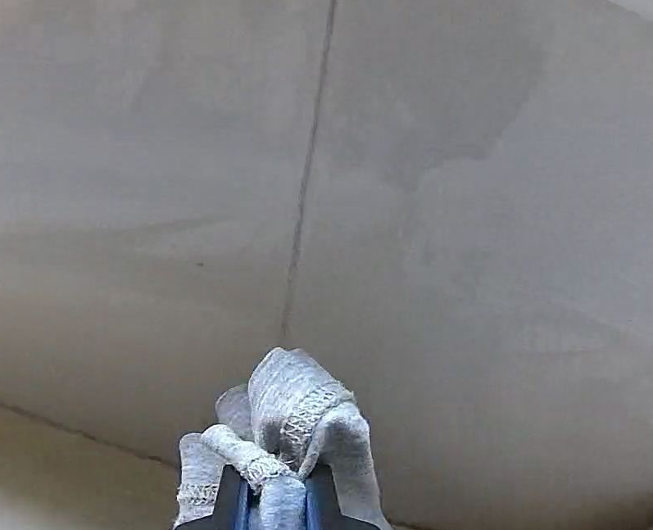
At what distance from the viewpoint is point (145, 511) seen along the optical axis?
0.23m

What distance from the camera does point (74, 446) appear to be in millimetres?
253

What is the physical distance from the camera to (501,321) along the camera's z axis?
0.17 metres

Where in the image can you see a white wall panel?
(198,169)

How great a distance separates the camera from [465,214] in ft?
0.48

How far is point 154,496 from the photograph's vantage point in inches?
9.41

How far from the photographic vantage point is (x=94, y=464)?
0.810 ft

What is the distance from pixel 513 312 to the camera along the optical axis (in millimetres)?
162
